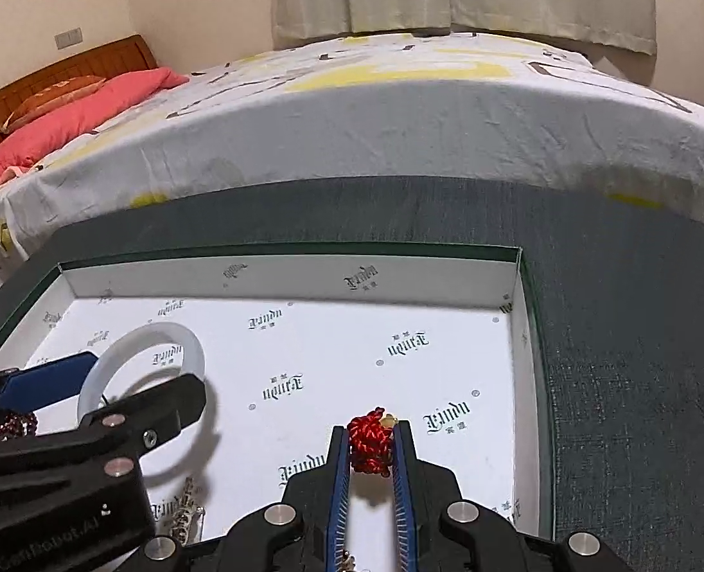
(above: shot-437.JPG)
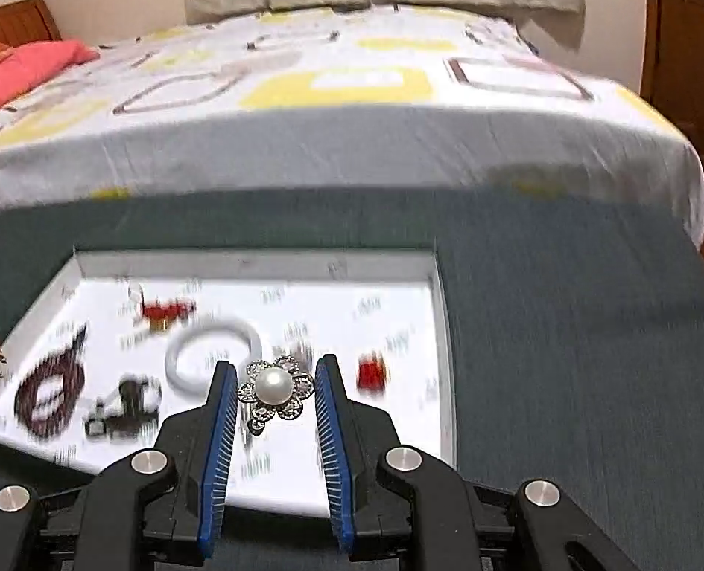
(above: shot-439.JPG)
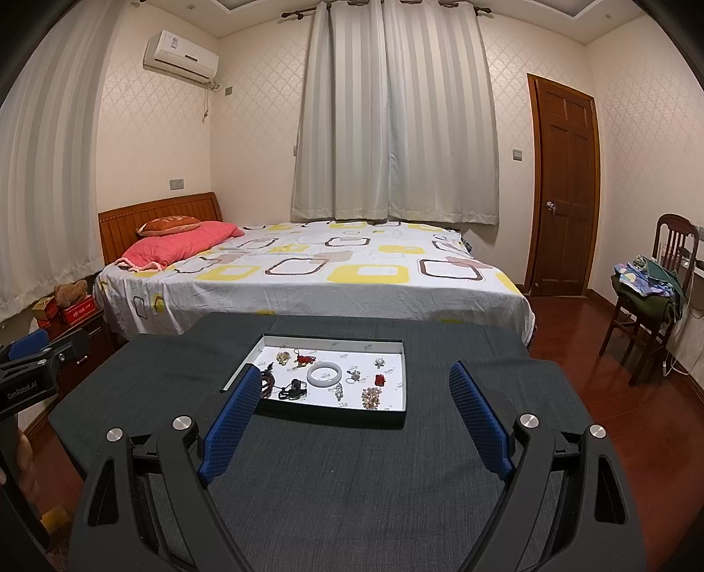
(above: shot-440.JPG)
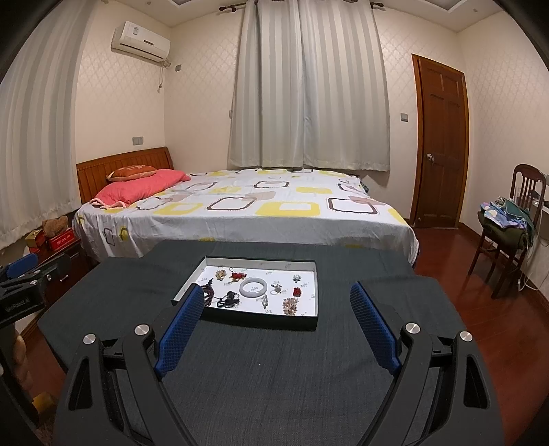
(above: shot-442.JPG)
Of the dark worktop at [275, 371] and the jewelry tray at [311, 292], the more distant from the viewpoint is the jewelry tray.
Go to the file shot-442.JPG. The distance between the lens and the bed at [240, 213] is 86.1 cm.
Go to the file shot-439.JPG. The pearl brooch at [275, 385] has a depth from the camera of 12.3 cm.
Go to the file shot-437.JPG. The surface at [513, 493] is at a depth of 11.3 cm.
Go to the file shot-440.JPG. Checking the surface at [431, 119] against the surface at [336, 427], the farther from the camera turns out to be the surface at [431, 119].
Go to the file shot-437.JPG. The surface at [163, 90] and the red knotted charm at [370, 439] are 168.3 cm apart.
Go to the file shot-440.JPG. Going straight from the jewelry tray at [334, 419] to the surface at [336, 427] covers 1.3 cm.
